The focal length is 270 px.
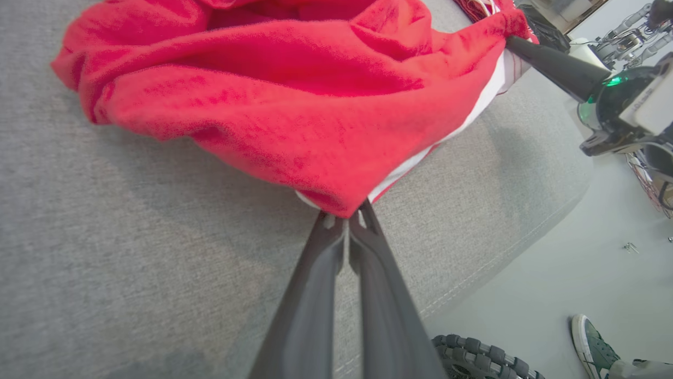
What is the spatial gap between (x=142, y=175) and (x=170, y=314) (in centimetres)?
5.7

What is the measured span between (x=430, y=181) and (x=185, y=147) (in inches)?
6.37

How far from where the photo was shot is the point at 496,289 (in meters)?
0.575

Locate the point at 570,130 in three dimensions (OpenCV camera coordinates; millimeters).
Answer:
(398, -99, 435)

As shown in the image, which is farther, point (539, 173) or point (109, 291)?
point (539, 173)

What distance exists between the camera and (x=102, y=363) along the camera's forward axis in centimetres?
8.9

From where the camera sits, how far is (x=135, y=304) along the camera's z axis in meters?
0.097

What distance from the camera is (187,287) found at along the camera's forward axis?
0.107 metres

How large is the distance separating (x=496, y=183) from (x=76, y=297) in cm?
29.9

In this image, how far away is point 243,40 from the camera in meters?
0.097

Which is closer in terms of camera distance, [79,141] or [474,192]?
[79,141]

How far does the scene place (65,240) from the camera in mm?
91

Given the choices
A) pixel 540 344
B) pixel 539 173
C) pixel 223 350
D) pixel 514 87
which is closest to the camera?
pixel 223 350

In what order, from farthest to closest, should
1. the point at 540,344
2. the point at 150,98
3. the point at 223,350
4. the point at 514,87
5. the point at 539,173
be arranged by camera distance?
the point at 540,344 > the point at 514,87 > the point at 539,173 > the point at 223,350 > the point at 150,98

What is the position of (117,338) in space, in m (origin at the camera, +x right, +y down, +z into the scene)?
(-0.077, 0.053, 0.093)

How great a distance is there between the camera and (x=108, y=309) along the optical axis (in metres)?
0.093

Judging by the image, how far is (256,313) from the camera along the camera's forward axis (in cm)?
11.9

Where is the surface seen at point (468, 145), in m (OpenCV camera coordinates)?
(0.122, -0.041, 0.245)

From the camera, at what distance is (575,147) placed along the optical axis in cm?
41.8

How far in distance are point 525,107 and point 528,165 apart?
10.8 cm

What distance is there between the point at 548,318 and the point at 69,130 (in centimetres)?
85.7

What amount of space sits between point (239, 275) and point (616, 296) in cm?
121.3
